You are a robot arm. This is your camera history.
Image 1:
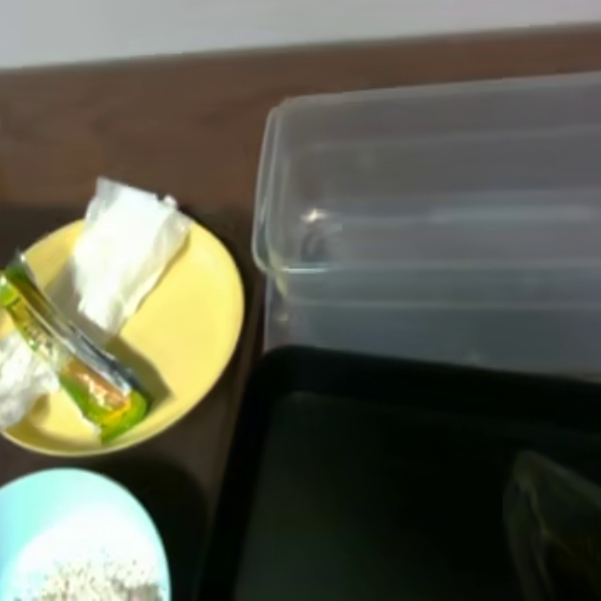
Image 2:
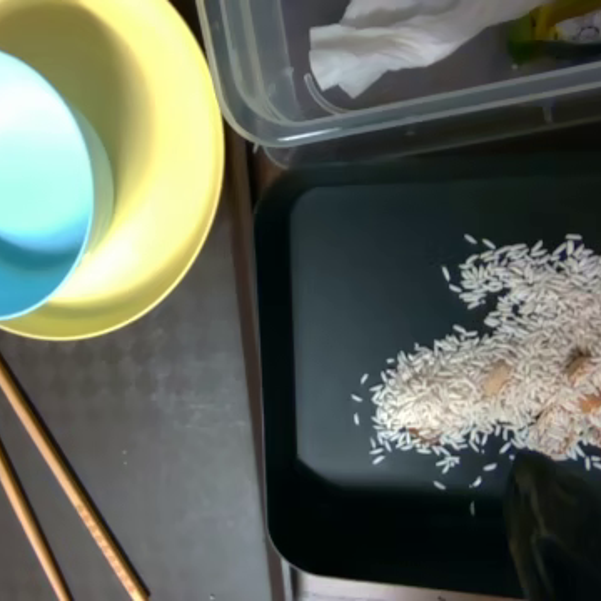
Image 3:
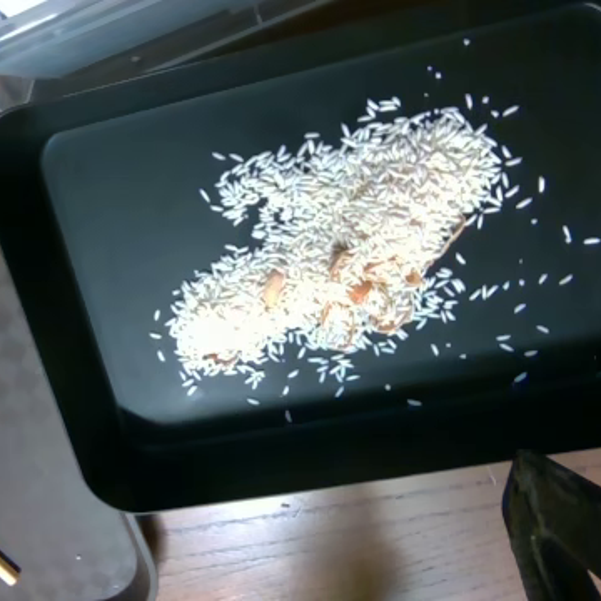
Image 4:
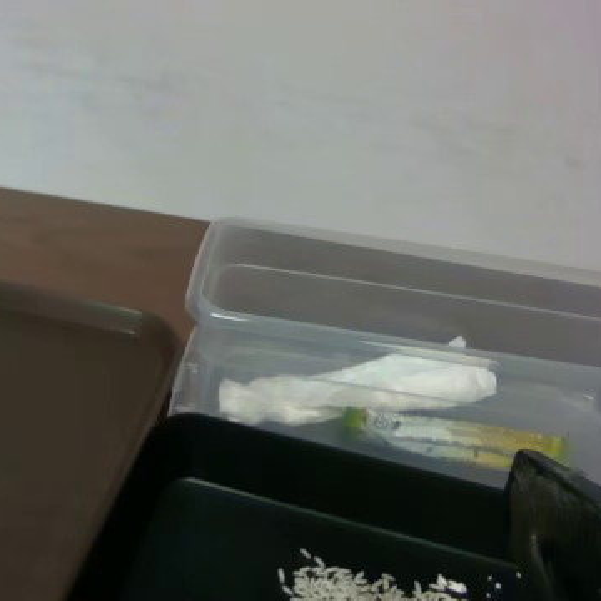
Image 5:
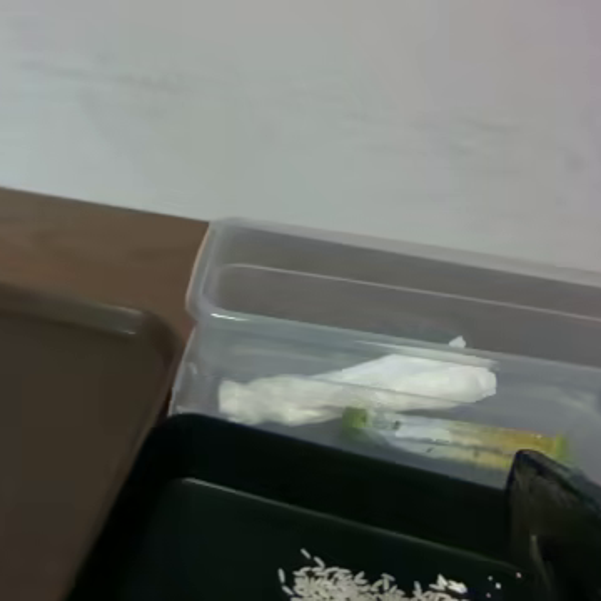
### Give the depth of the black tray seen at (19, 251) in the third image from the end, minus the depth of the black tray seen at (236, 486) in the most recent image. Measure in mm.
-69mm

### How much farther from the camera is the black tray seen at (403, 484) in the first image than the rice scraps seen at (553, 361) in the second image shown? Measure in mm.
43mm

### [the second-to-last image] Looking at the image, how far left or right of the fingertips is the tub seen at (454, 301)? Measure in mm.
Right: 155mm

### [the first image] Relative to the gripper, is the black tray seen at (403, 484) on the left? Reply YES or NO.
NO

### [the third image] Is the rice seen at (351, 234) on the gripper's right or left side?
Right

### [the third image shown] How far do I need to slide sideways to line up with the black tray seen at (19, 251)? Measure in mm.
Left: 91mm

